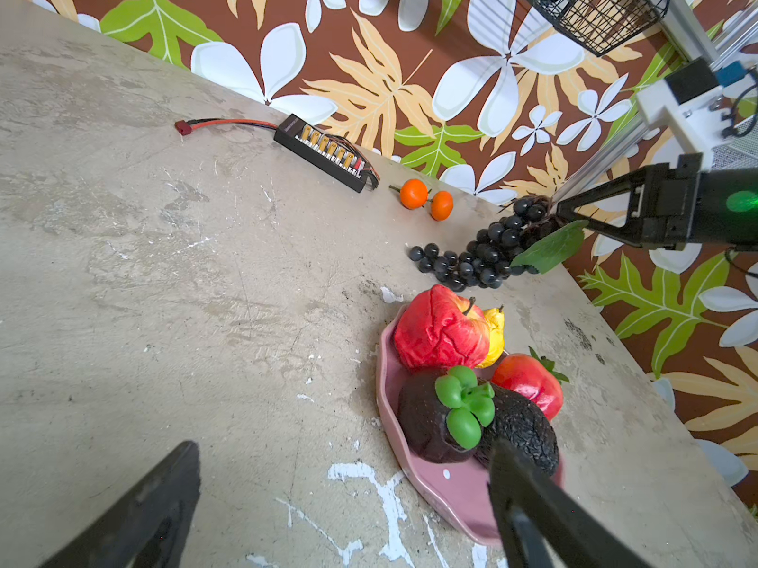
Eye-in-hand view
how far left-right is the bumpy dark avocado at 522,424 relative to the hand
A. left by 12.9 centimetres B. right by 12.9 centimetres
B
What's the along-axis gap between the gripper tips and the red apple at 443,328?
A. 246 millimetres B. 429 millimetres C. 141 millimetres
C
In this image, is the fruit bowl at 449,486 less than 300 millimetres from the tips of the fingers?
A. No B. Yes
B
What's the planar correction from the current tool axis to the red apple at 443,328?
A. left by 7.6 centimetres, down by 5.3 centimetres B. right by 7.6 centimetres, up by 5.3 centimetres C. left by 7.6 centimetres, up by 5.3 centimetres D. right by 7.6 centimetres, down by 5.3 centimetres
D
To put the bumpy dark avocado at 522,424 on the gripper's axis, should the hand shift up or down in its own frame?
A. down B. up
A
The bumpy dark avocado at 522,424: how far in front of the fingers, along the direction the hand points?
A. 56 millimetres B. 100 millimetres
B
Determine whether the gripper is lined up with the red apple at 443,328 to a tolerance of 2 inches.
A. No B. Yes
A
